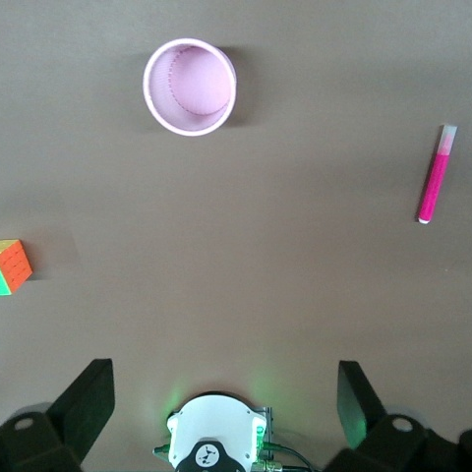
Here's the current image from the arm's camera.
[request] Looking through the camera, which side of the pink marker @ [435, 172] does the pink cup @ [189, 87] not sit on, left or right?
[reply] Right
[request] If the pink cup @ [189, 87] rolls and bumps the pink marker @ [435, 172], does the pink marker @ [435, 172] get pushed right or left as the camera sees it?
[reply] Right
